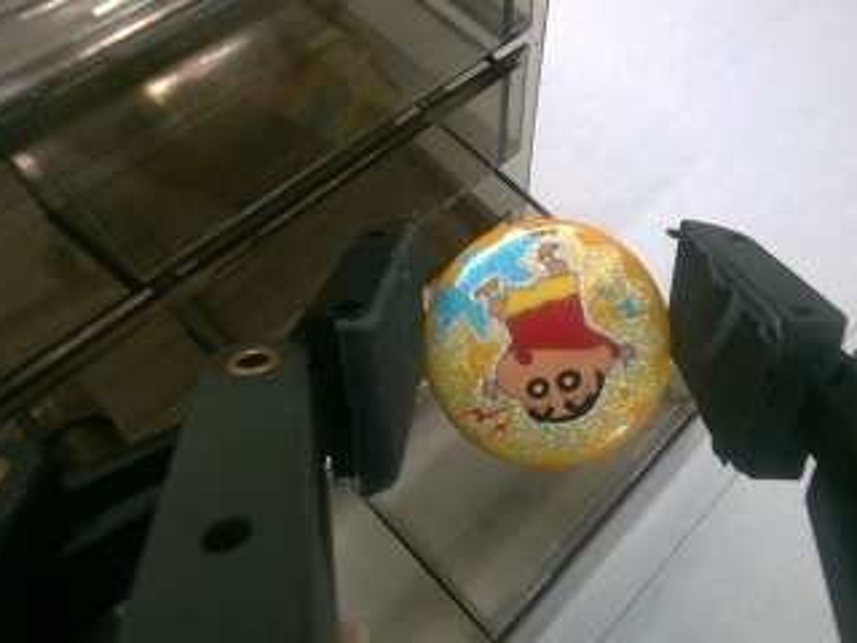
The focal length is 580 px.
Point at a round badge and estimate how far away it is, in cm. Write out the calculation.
Position in the image: (544, 314)
Edges: (547, 221), (547, 464)
Span in the image = 464 - 221 = 243 px
Real span ≈ 4.0 cm
Depth = focal length × real span / span in the image = 580 × 4.0 / 243 = 9.5 cm
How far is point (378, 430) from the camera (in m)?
0.081
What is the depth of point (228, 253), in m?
0.089
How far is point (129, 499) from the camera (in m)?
0.068
